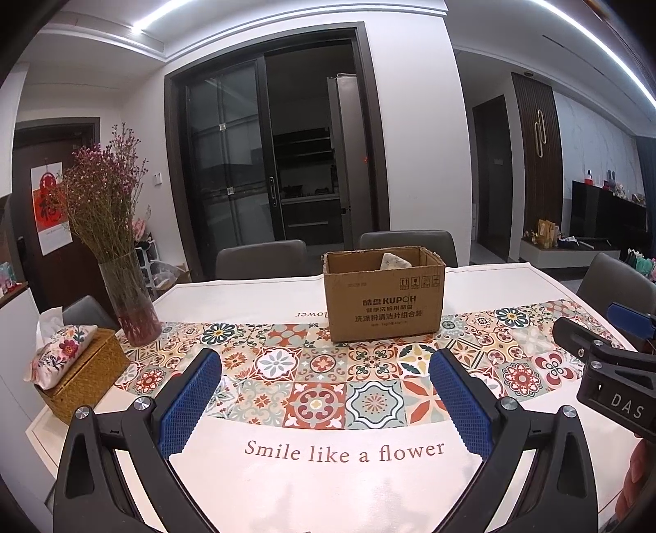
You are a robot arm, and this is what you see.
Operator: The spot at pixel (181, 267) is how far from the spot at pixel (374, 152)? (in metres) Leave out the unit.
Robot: 1.70
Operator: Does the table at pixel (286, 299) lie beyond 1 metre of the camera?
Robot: no
